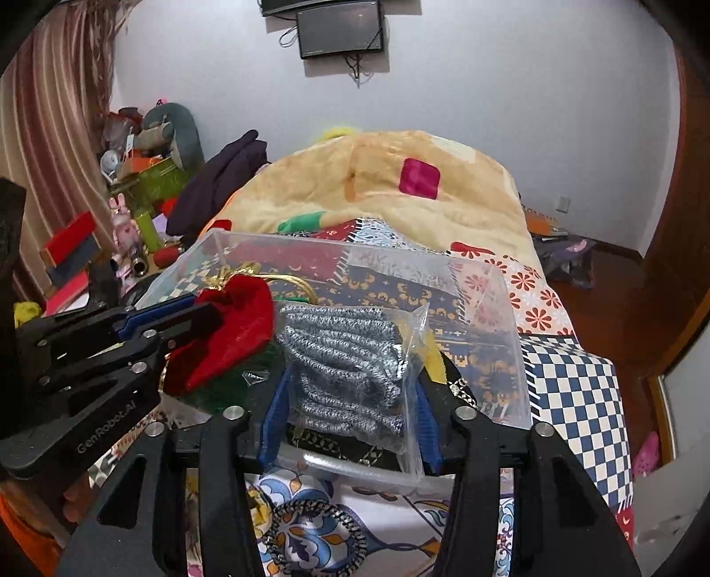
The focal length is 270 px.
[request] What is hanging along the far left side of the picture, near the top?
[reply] It is a striped curtain.
[request] In the actual world, the beige quilt at (400,195) is how far from the bin at (510,355) (inches)?
[reply] 17.5 inches
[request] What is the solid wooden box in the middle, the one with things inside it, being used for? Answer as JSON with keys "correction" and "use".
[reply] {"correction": "The box is clear plastic, not wood", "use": "holding assorted items, including a bagged grey fuzzy item and a red cloth item"}
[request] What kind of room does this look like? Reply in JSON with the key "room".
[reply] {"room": "bedroom"}
[request] Estimate depth: the beige quilt at (400,195). Answer in inches.
[reply] Somewhere near 20.2 inches.
